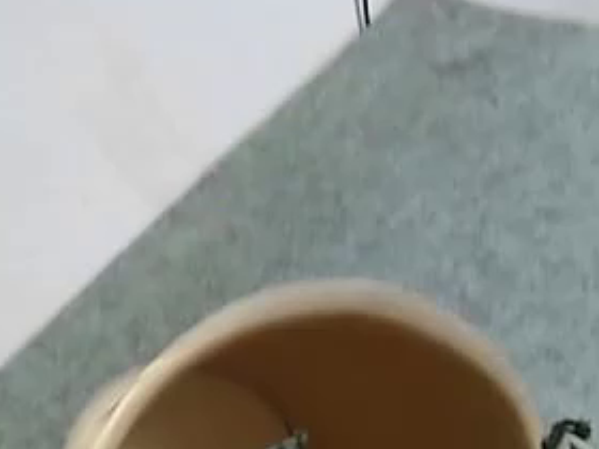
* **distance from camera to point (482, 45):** 63.5cm
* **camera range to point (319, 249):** 53.3cm
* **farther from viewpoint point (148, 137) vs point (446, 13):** point (446, 13)
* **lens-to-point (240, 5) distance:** 59.3cm
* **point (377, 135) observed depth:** 59.5cm
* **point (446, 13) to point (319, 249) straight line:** 22.7cm
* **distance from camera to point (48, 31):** 49.7cm
